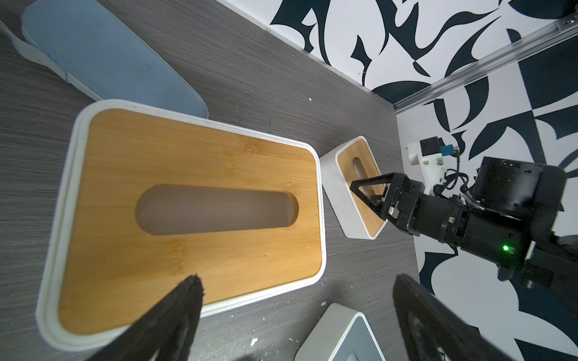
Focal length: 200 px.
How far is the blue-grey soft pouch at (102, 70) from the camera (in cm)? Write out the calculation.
Physical size ≈ 8.4 cm
Endpoints: (88, 95), (128, 28)
Apparent size = √((128 - 88)² + (95 - 28)²) = 78 px
Depth = focal length × physical size / apparent size = 200 × 8.4 / 78 = 21.5 cm
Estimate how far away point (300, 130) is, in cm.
42.2
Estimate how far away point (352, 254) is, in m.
0.444
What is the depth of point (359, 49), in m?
0.526
